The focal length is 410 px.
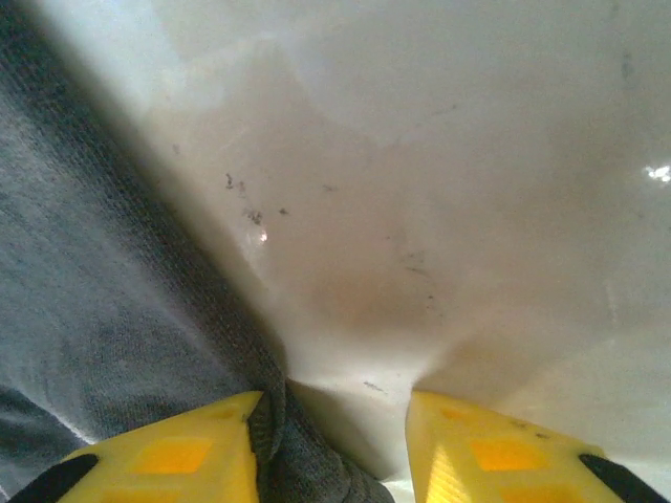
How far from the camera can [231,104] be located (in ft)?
0.202

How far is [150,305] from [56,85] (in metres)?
0.045

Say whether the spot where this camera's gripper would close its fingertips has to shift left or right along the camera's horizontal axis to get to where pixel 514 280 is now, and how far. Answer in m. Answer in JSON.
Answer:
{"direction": "right", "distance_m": 0.028}

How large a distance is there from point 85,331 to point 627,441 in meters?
0.123

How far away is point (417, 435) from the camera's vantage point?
81 mm

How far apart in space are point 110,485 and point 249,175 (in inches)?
1.97

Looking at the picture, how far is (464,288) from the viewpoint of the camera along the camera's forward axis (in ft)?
0.223

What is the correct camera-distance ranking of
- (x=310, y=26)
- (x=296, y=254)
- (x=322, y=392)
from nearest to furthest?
(x=310, y=26) < (x=296, y=254) < (x=322, y=392)

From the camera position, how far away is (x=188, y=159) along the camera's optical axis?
0.230 feet

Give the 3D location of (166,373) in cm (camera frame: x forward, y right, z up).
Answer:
(10.0, -4.1, -2.9)

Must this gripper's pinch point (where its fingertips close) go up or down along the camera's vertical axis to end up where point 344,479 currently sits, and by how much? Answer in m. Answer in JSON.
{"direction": "down", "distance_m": 0.021}

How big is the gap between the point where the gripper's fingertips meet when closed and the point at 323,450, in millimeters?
14

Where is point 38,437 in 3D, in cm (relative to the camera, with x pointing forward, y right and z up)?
(14.0, -10.2, -6.2)

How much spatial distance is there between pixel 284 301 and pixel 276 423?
31 mm

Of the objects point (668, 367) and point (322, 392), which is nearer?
point (668, 367)

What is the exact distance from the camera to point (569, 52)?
47mm

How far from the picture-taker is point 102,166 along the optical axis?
2.80 inches

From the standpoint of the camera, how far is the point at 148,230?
0.251ft

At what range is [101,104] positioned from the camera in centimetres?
6.8

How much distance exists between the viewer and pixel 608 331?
2.66 inches

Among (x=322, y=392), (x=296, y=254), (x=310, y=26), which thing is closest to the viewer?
(x=310, y=26)

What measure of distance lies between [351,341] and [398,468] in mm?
47

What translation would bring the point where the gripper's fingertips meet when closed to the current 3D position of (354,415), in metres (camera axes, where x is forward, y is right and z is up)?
(0.007, 0.004, -0.003)

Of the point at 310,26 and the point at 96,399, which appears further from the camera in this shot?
the point at 96,399

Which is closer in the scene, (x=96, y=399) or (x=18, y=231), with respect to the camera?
(x=18, y=231)

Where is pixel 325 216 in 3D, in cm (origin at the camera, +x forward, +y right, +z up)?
(6.7, -0.2, 0.6)

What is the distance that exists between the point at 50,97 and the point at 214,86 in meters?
0.029
